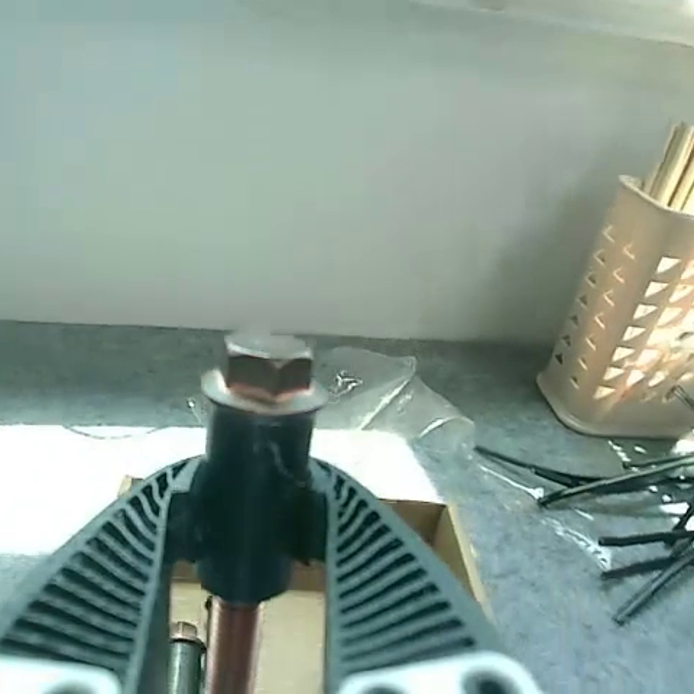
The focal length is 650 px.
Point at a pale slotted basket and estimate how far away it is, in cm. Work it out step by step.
Pixel: (648, 333)
Endpoints: (601, 436), (693, 215)
Span in pixels = sqrt((693 - 601)**2 + (436 - 215)**2) = 239 px
Real span ~ 15.6 cm
Depth = focal length * real span / span in pixels = 650 * 15.6 / 239 = 42.4 cm
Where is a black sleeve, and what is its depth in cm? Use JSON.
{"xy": [255, 506], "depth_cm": 11.2}
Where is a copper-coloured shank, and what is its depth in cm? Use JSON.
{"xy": [236, 642], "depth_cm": 12.4}
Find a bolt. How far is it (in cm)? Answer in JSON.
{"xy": [266, 370], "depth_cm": 10.7}
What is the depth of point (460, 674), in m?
0.073
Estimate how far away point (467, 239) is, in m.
0.483
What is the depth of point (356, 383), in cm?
42.0
